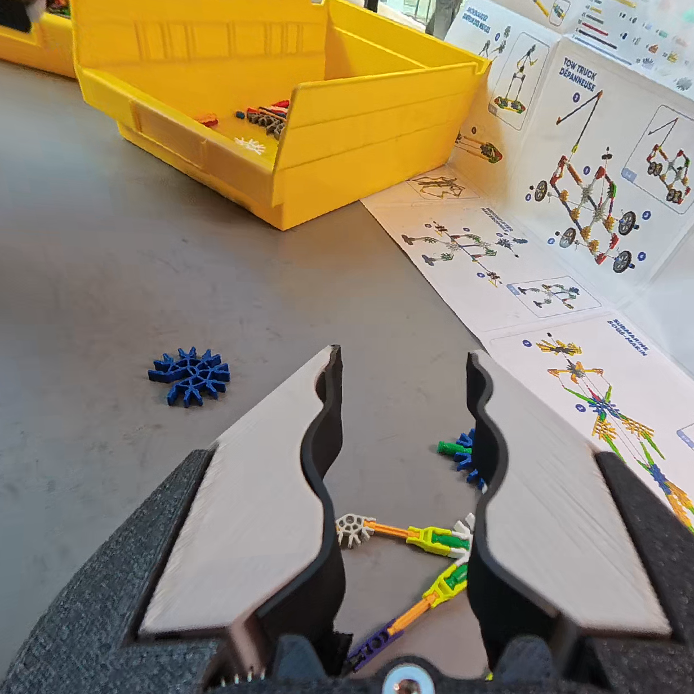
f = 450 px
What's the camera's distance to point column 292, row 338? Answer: The depth of point column 292, row 338 is 11.2 inches.
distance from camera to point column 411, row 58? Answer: The distance between the lens and point column 411, row 58 is 20.5 inches.
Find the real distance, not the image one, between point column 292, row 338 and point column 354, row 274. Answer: The real-world distance between point column 292, row 338 and point column 354, row 274 is approximately 3.4 inches.
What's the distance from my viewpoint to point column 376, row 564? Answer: The distance from the camera to point column 376, row 564 is 7.2 inches.
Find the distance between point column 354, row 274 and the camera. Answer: Along the camera's viewing axis, point column 354, row 274 is 13.6 inches out.
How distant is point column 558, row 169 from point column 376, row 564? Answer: Going straight from point column 376, row 564 to point column 558, row 169 covers 15.2 inches.
